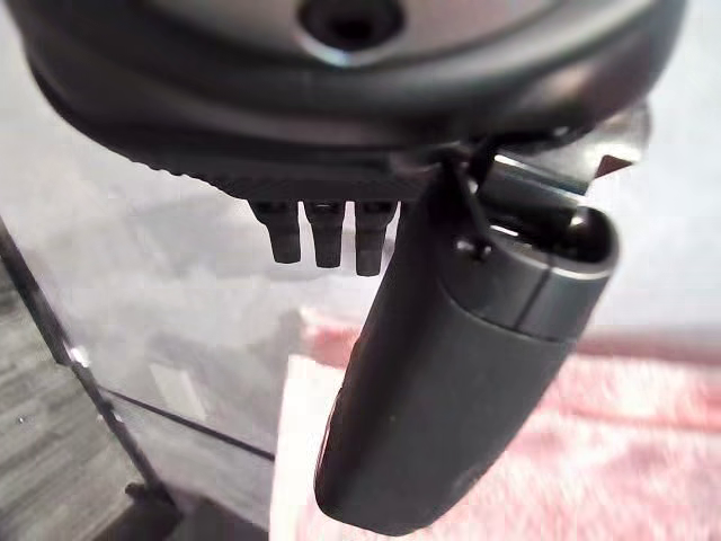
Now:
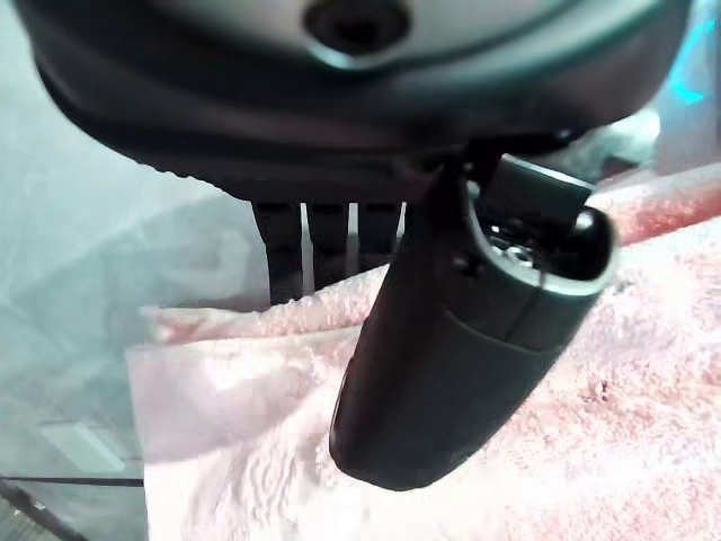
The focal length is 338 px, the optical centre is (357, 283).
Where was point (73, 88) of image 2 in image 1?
on the gripper
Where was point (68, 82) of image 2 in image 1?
on the gripper
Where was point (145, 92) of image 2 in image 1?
on the gripper
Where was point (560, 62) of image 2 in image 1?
on the gripper
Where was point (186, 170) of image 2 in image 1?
on the gripper
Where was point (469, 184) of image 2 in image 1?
on the gripper
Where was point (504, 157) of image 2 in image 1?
on the gripper
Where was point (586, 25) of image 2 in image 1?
on the gripper
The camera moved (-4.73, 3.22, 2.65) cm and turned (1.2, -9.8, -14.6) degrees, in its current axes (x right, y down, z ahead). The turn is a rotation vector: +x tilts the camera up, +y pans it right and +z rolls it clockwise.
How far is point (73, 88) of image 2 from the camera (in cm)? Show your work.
Match in image 1: it moves with the camera, so can't triangulate
Depth ≈ 4.8 cm
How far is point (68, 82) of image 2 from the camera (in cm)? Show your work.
Match in image 1: it moves with the camera, so can't triangulate
Depth ≈ 4.9 cm
